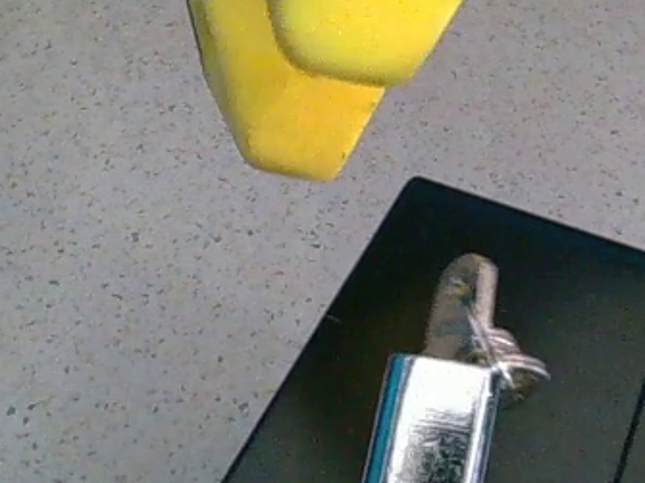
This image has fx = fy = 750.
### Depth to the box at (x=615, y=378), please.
158 mm.

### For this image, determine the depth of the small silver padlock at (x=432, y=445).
91 mm.

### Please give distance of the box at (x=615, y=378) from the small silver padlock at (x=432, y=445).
84 mm.

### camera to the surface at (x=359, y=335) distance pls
175 mm.

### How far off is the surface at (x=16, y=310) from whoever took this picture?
390 mm.

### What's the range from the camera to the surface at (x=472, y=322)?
105 mm.

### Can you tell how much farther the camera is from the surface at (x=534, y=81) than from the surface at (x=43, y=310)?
91 mm.

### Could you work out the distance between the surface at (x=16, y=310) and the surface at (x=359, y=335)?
269 mm.

